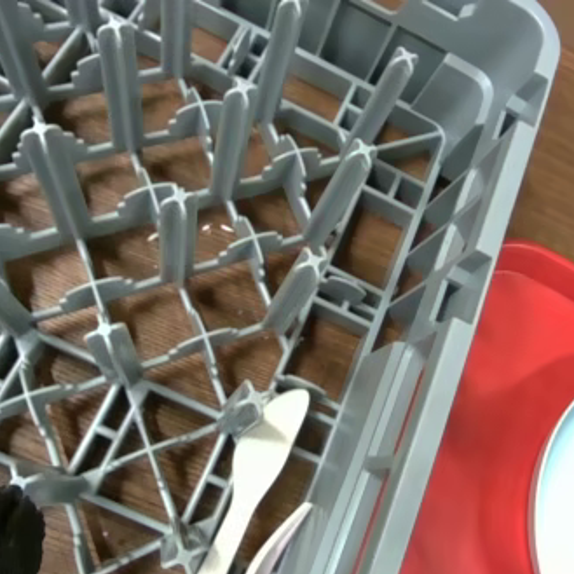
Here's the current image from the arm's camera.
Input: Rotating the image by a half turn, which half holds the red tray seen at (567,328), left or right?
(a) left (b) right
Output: (a)
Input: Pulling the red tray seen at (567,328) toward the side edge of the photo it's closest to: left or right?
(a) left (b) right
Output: (b)
